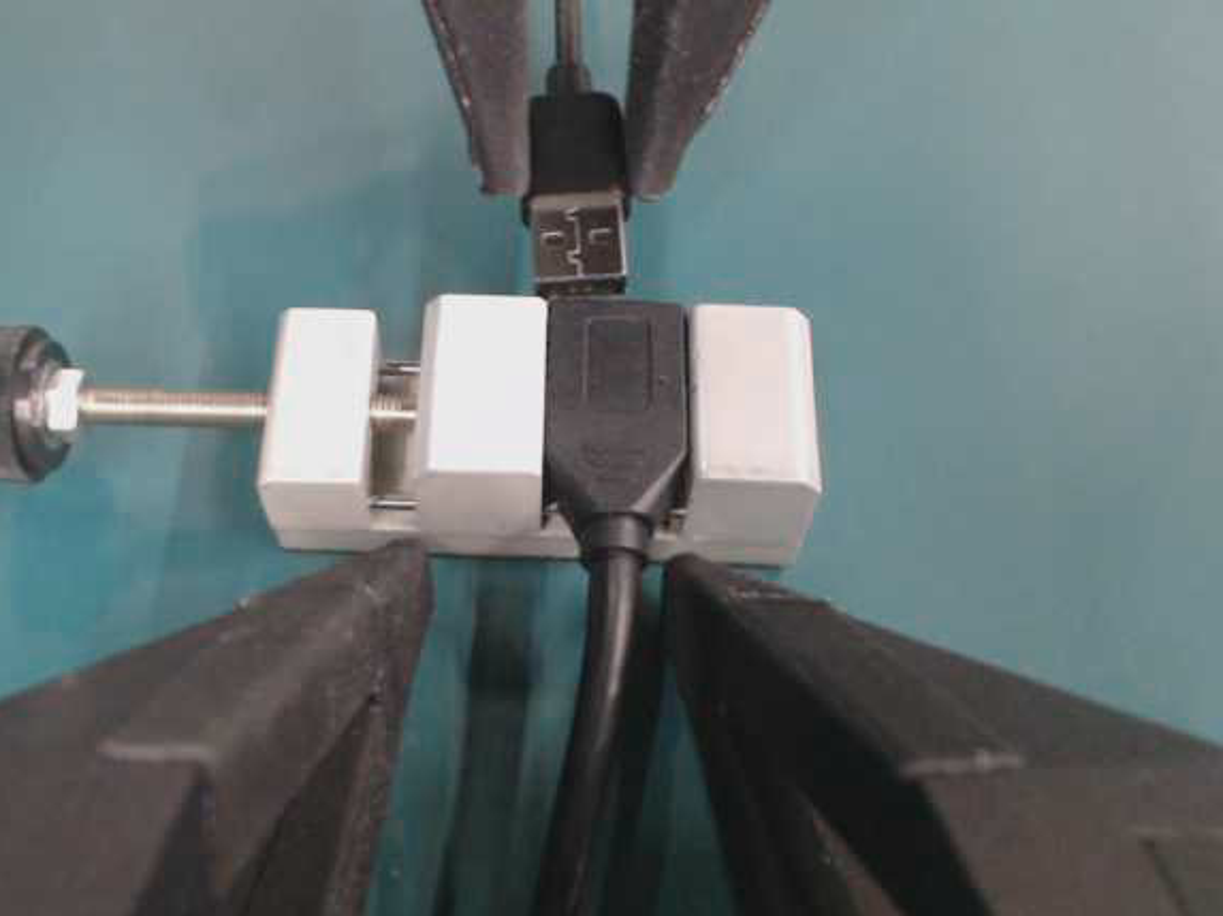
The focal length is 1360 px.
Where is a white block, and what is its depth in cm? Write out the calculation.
Location: (743, 428)
Edge pixels: (750, 560), (759, 306)
Size in pixels = √((759 − 750)² + (560 − 306)²) = 254 px
Physical size ≈ 2.9 cm
Distance = focal length × physical size / size in pixels = 1360 × 2.9 / 254 = 15.5 cm
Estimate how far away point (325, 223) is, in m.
0.192
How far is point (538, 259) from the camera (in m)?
0.161
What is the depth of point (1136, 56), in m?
0.209
